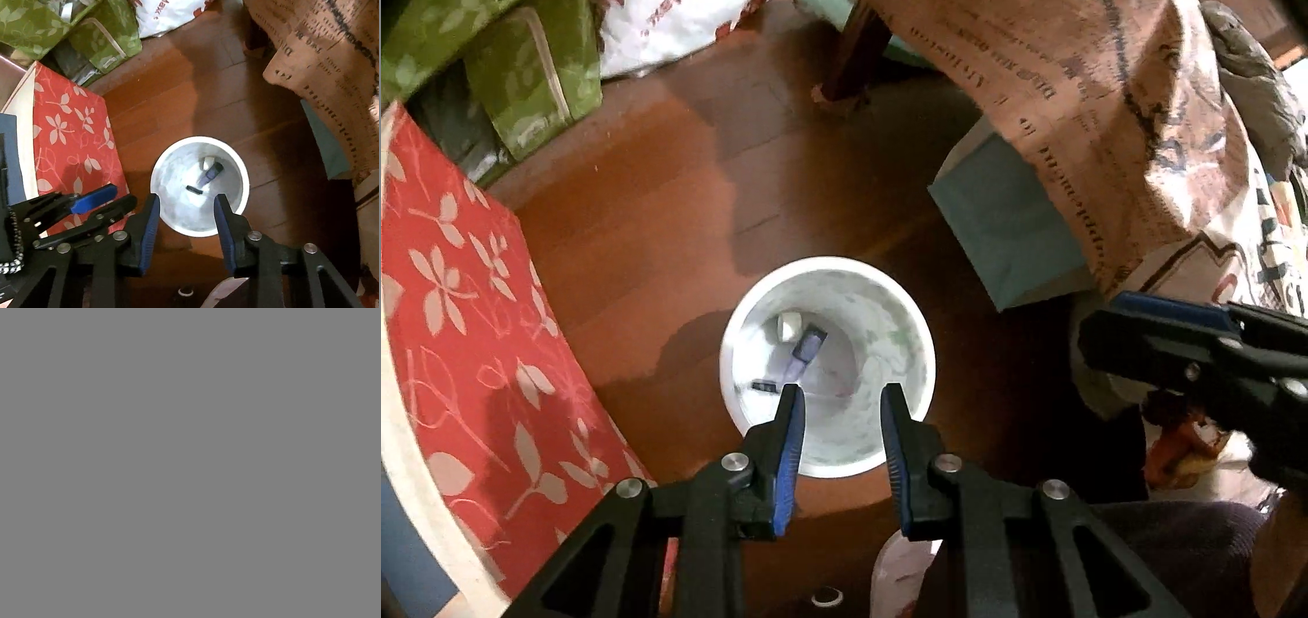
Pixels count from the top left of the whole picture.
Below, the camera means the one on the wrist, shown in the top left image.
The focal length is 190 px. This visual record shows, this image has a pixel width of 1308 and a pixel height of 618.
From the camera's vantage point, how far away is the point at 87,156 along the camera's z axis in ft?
1.459

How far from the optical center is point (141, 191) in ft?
1.874

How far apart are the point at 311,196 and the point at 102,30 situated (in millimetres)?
815

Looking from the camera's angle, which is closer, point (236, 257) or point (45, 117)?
point (236, 257)

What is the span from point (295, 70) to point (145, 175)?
1.647ft

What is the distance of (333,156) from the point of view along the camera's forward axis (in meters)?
0.379

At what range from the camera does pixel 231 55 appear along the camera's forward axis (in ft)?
1.796

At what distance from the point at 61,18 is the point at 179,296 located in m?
0.883

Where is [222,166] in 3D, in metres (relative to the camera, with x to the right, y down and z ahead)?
(0.086, 0.034, 0.484)

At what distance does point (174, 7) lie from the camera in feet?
1.734

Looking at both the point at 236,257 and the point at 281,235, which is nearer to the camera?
the point at 236,257

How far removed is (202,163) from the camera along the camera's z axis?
511 millimetres

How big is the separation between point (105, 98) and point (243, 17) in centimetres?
61.7

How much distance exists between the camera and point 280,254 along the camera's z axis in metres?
0.067

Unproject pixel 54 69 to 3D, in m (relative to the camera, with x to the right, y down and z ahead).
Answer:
(-0.536, -0.340, 0.550)

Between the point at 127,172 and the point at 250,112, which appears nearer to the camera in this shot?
the point at 250,112

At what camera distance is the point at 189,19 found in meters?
0.598
